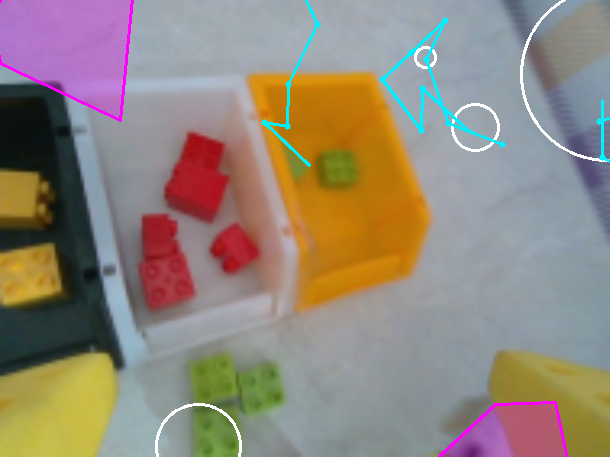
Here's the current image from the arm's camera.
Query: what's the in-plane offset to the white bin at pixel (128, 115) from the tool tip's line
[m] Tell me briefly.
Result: 0.122 m to the left and 0.030 m up.
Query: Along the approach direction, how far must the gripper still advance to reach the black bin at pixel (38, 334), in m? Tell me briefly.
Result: 0.128 m from the fingertips.
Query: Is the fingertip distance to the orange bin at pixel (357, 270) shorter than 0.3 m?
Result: yes
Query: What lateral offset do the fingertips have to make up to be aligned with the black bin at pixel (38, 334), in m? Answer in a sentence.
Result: It's 0.178 m to the left.
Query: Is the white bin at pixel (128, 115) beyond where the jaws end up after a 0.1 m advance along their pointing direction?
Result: yes
